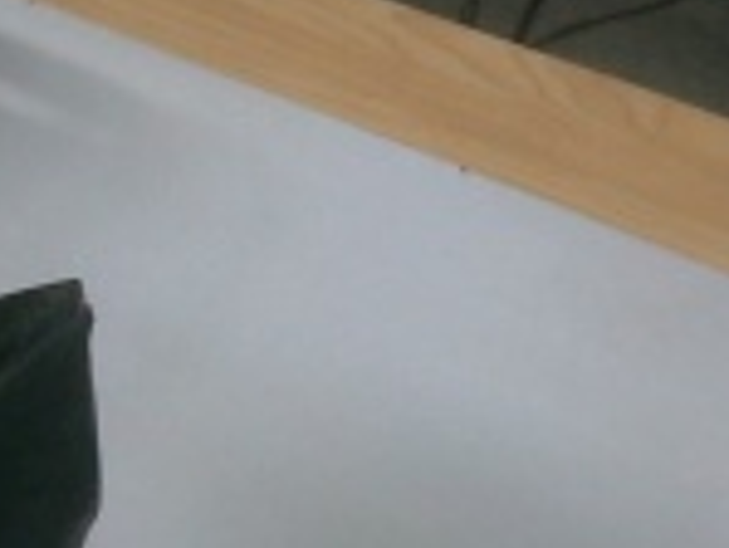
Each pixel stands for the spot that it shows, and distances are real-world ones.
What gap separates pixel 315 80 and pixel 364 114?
0.030m

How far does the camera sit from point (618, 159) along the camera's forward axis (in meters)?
0.402

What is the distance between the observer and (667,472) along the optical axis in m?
0.290

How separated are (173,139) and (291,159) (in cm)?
4.4

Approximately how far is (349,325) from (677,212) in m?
0.136

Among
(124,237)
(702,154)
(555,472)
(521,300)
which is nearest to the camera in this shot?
(555,472)

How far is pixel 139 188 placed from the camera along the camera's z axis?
0.370 m

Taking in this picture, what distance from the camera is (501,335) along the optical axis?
0.323 meters

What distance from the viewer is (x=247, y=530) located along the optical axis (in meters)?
0.284

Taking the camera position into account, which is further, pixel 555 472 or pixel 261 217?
pixel 261 217

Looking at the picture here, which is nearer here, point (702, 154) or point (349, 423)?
point (349, 423)

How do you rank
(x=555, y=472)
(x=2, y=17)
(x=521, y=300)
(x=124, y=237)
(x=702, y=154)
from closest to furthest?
(x=555, y=472) < (x=521, y=300) < (x=124, y=237) < (x=702, y=154) < (x=2, y=17)

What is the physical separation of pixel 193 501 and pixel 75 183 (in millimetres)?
134

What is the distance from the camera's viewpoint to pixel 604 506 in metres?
0.284

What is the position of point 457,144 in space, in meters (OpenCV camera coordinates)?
(0.036, -0.050, 0.409)

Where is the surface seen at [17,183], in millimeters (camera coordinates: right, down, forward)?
(-118, -31, 373)

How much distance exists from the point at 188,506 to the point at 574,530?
0.104 metres

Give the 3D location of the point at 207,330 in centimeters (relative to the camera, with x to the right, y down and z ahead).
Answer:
(-4.7, 1.7, 32.9)

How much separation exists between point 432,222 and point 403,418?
0.077 m

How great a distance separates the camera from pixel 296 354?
32.1cm

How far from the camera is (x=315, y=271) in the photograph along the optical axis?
0.342 meters

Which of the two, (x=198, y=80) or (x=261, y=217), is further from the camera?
(x=198, y=80)

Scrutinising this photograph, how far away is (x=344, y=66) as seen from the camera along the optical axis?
0.442 meters
